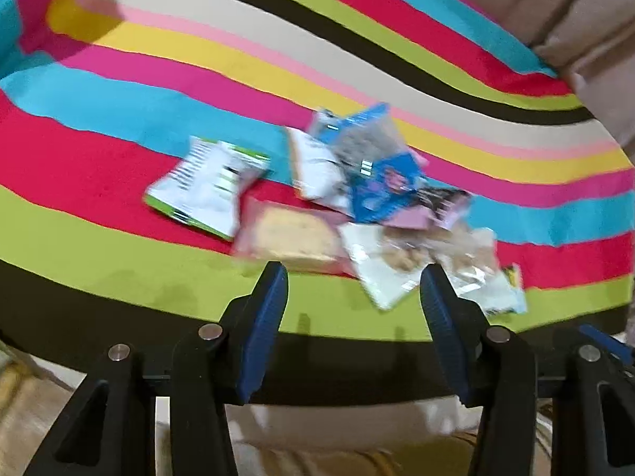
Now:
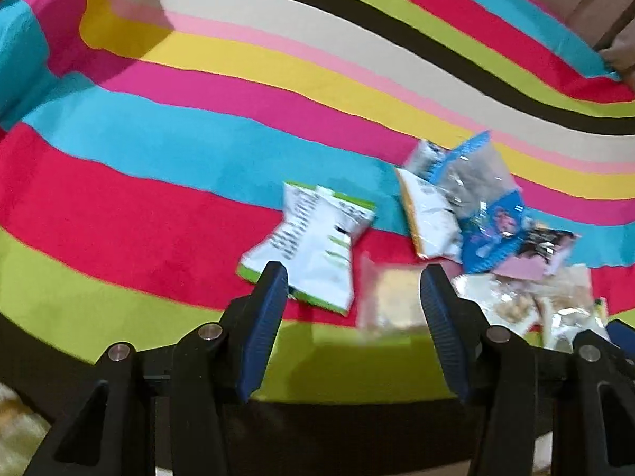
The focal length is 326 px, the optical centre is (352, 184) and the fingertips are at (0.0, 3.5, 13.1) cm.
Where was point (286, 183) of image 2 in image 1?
[193, 136]
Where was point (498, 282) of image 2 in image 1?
[387, 233]
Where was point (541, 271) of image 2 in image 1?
[429, 222]
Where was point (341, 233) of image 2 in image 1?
[229, 171]
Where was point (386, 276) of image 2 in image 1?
[270, 214]
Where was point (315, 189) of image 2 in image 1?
[217, 143]
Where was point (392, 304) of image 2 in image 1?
[273, 237]
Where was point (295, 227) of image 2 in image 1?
[193, 165]
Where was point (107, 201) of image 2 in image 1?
[53, 147]
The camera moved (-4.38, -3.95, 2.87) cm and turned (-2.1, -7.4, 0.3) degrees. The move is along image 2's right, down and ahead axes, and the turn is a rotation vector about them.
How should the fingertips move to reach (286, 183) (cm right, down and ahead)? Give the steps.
Same point in image 1: (193, 136)
Lens distortion: too large to triangulate
Estimated depth ≈ 18.8 cm
Right of the camera = (x − centre x) × depth ÷ focal length = (286 − 352) × 18.8 ÷ 326 = -3.8 cm
Down from the camera = (y − centre y) × depth ÷ focal length = (183 − 184) × 18.8 ÷ 326 = -0.1 cm
From the fingertips = (right, down, depth) − fingertips = (-3.8, -0.1, 18.8) − (0.0, 3.5, 13.1) = (-3.8, -3.6, 5.7) cm
Is that point where the fingertips would close? no
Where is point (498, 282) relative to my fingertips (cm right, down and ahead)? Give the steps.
Same point in image 1: (387, 233)
Lens distortion: too large to triangulate
Estimated depth ≈ 19.7 cm
Right of the camera ≈ 9.9 cm
Down from the camera ≈ 6.6 cm
From the fingertips = (right, down, depth) − fingertips = (9.9, 6.6, 19.7) − (0.0, 3.5, 13.1) = (9.9, 3.1, 6.6) cm
Is that point where the fingertips would close? no
